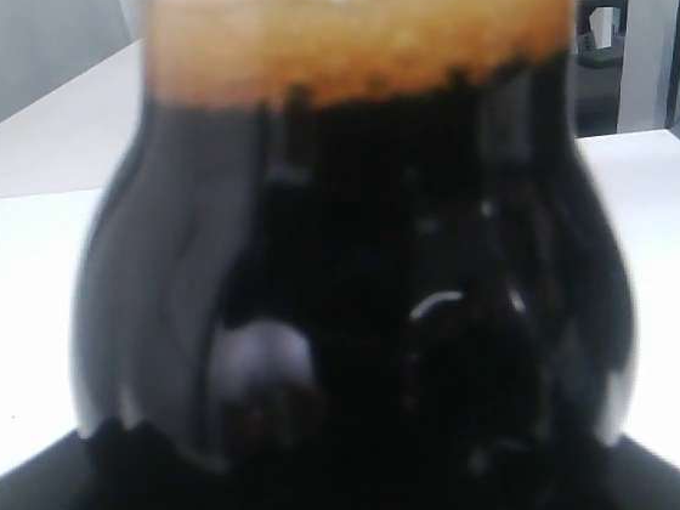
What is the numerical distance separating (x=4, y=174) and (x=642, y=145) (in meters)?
0.615

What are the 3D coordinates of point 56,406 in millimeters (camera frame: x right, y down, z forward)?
(-143, 76, 307)

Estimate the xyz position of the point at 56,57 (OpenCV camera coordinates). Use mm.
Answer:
(-702, -489, 1477)

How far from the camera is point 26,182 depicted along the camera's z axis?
59.3cm

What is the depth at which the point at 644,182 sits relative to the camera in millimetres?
423

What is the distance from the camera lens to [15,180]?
606mm

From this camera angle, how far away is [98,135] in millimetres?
696

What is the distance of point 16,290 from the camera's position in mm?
414

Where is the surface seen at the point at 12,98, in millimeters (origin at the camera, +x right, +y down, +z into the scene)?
(-739, -353, 1351)

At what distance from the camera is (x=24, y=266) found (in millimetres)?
442

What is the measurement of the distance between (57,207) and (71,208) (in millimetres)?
16

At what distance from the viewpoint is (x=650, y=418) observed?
24.9 cm

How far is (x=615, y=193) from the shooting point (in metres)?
0.417

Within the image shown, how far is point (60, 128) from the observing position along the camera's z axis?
759 millimetres
